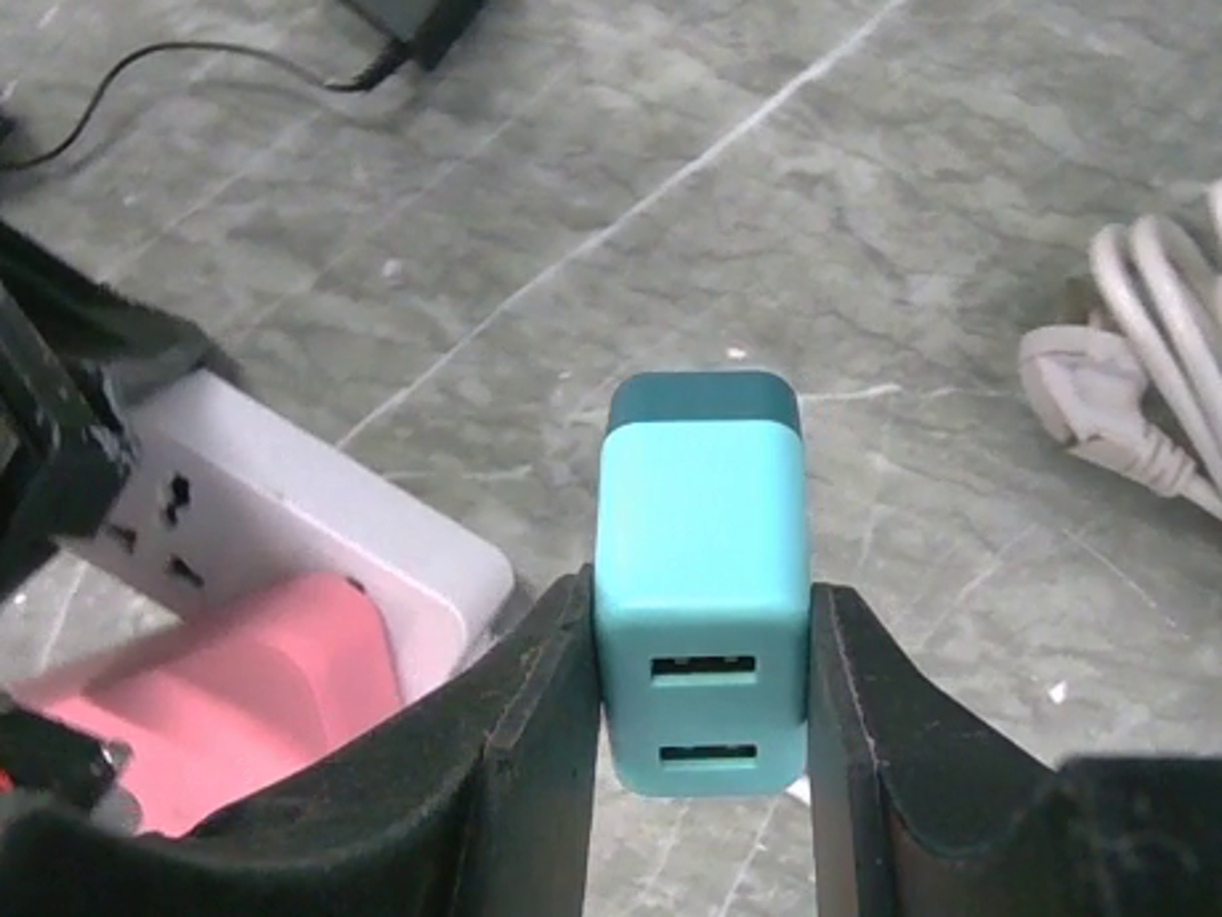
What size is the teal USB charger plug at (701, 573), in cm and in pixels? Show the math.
Physical span ≈ 5.7 cm
Edge pixels: (701, 373), (701, 796)
Apparent span = 796 − 373 = 423 px
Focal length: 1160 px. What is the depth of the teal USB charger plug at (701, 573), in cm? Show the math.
Distance = focal length × physical span ÷ apparent span = 1160 × 5.7 ÷ 423 = 15.6 cm
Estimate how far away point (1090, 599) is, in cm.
33.3
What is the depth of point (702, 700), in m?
0.142
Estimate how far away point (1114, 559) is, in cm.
33.3
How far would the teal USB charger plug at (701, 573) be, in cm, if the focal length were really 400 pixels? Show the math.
Distance = focal length × physical span ÷ apparent span = 400 × 5.7 ÷ 423 = 5.4 cm
